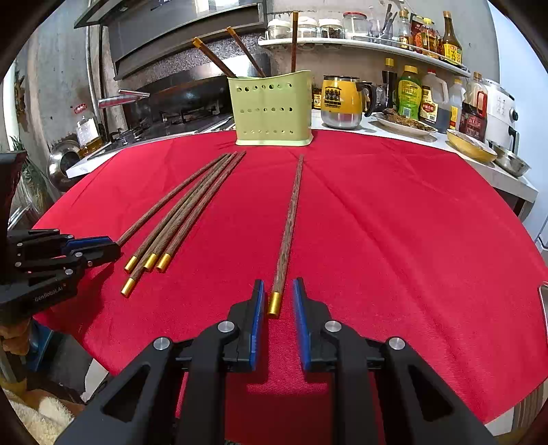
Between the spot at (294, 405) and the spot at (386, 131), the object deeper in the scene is the spot at (386, 131).
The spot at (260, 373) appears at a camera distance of 9.4 centimeters.
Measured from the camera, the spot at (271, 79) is 27.0 centimeters away.
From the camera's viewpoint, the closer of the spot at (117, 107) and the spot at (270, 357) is the spot at (270, 357).
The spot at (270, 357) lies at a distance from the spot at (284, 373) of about 1.3 centimeters.
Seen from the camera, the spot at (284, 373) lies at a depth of 9.3 centimeters.
